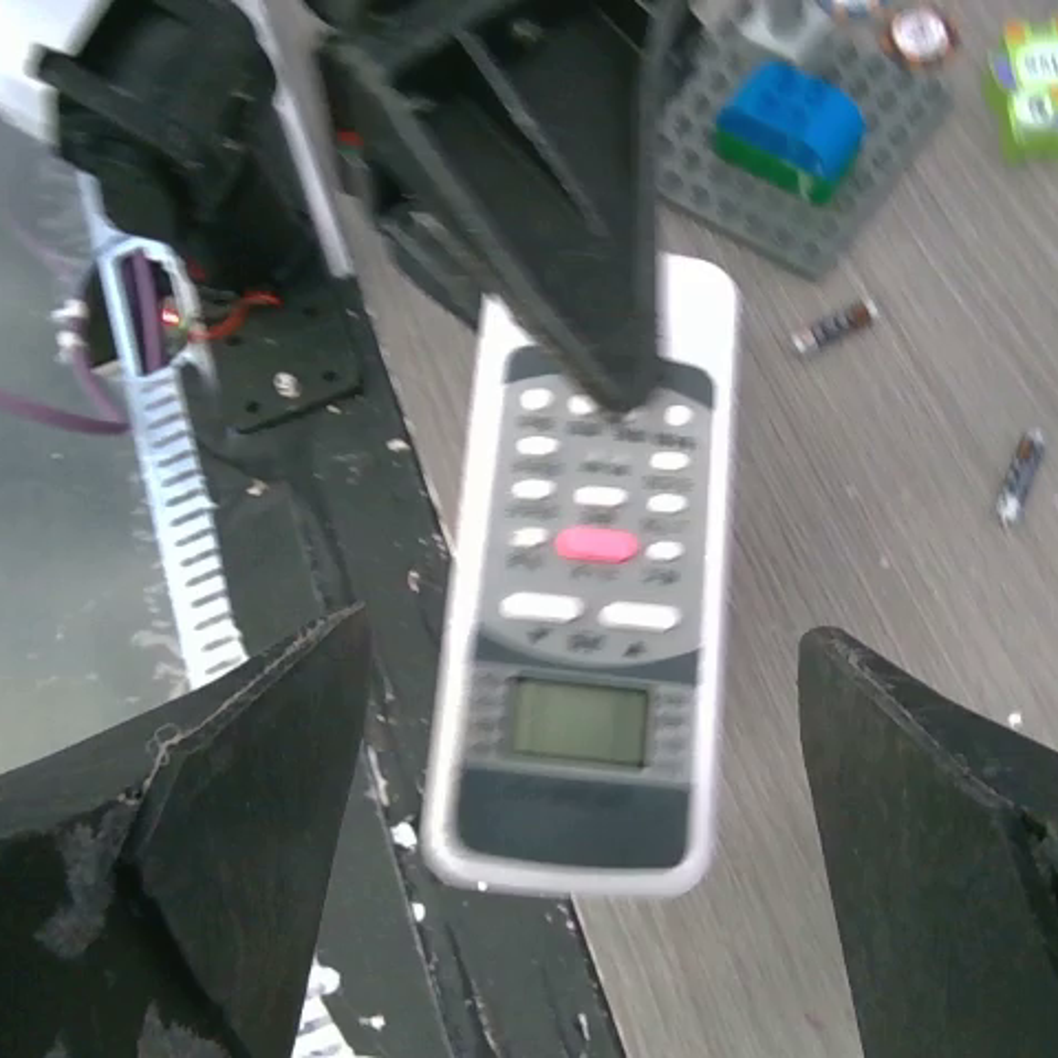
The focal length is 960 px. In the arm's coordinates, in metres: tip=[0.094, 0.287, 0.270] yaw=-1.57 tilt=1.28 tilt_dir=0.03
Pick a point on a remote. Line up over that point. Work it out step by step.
Remote: pixel (569, 783)
Where the gripper would land: (601, 687)
Error right in the image ~ -0.006 m
Error up in the image ~ -0.017 m
Image right, in the arm's axes = (cos(yaw), sin(yaw)) = (cos(-1.57), sin(-1.57)) = (0.001, -1.000)
Image up, in the arm's axes = (-sin(yaw), cos(yaw)) = (1.000, 0.001)
Move = error right * image right + error up * image up = -0.006 * (0.001, -1.000) + (-0.017) * (1.000, 0.001) = (-0.017, 0.006) m
Goal = tip + move = (0.094, 0.287) + (-0.017, 0.006) = (0.077, 0.293) m
Distance to move = sqrt((-0.017)**2 + 0.006**2) = 0.018 m
Lined up before the move (within 0.02 m)? 0.018 < 0.02, so yes
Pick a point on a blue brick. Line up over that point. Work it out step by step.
Blue brick: pixel (790, 115)
Where the gripper would land: (601, 687)
Error right in the image ~ 0.067 m
Error up in the image ~ 0.293 m
Image right, in the arm's axes = (cos(yaw), sin(yaw)) = (cos(-1.57), sin(-1.57)) = (0.001, -1.000)
Image up, in the arm's axes = (-sin(yaw), cos(yaw)) = (1.000, 0.001)
Move = error right * image right + error up * image up = 0.067 * (0.001, -1.000) + 0.293 * (1.000, 0.001) = (0.293, -0.067) m
Goal = tip + move = (0.094, 0.287) + (0.293, -0.067) = (0.387, 0.220) m
Distance to move = sqrt(0.293**2 + (-0.067)**2) = 0.301 m
Lined up before the move (within 0.02 m)? 0.301 >= 0.02, so no
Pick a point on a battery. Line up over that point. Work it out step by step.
Battery: pixel (1010, 505)
Where the gripper would land: (601, 687)
Error right in the image ~ 0.149 m
Error up in the image ~ 0.122 m
Image right, in the arm's axes = (cos(yaw), sin(yaw)) = (cos(-1.57), sin(-1.57)) = (0.001, -1.000)
Image up, in the arm's axes = (-sin(yaw), cos(yaw)) = (1.000, 0.001)
Move = error right * image right + error up * image up = 0.149 * (0.001, -1.000) + 0.122 * (1.000, 0.001) = (0.122, -0.149) m
Goal = tip + move = (0.094, 0.287) + (0.122, -0.149) = (0.216, 0.138) m
Distance to move = sqrt(0.122**2 + (-0.149)**2) = 0.193 m
Lined up before the move (within 0.02 m)? 0.193 >= 0.02, so no
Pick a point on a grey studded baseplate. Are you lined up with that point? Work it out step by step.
Grey studded baseplate: pixel (803, 232)
Where the gripper would land: (601, 687)
Error right in the image ~ 0.074 m
Error up in the image ~ 0.263 m
Image right, in the arm's axes = (cos(yaw), sin(yaw)) = (cos(-1.57), sin(-1.57)) = (0.001, -1.000)
Image up, in the arm's axes = (-sin(yaw), cos(yaw)) = (1.000, 0.001)
Move = error right * image right + error up * image up = 0.074 * (0.001, -1.000) + 0.263 * (1.000, 0.001) = (0.263, -0.074) m
Goal = tip + move = (0.094, 0.287) + (0.263, -0.074) = (0.357, 0.213) m
Distance to move = sqrt(0.263**2 + (-0.074)**2) = 0.273 m
Lined up (within 0.02 m)? 0.273 >= 0.02, so no
